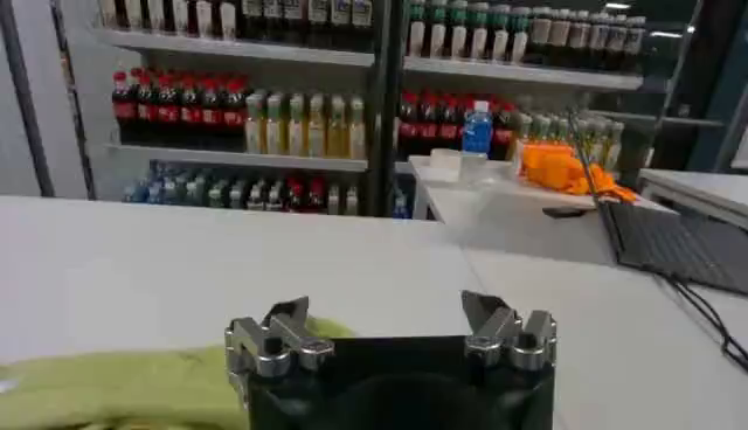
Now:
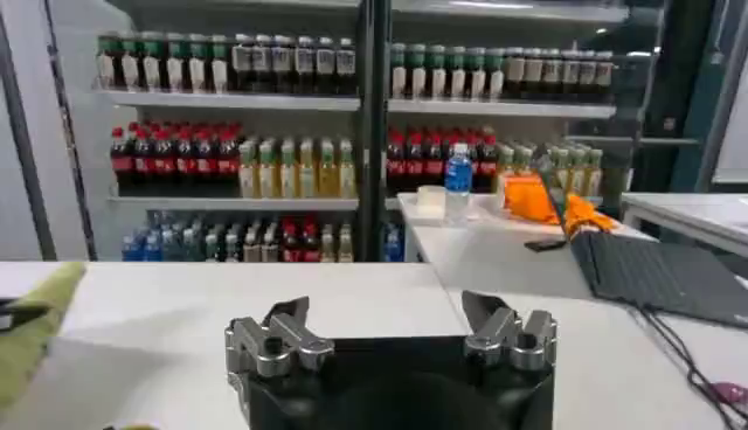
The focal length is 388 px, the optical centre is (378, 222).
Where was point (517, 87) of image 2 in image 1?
[540, 50]
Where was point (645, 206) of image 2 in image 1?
[665, 182]
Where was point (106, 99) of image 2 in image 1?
[108, 40]
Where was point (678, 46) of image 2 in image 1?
[714, 17]
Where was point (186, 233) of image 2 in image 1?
[189, 186]
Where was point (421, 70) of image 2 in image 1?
[440, 26]
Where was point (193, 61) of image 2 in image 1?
[200, 2]
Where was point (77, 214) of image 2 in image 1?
[78, 160]
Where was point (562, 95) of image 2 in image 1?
[588, 61]
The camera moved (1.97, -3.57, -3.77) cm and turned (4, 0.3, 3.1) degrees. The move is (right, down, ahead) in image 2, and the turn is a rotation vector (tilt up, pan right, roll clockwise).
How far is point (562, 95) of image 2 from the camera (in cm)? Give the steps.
Match in image 1: (588, 61)
Lens distortion: small
Without the rotation = (588, 61) rotated by (-4, -0.3, -3.1) degrees = (572, 82)
Parallax in y = 82 - 95 = -13 px
Pixels from centre = 82 - 222 = -140 px
Depth = (focal length * move down - pixels from centre * move ahead) / parallax = (388 * (-3.57) - (-140) * (-3.77)) / (-13) = (-1385.16 - 527.8) / (-13) = -1912.96 / (-13) = 147.2 cm
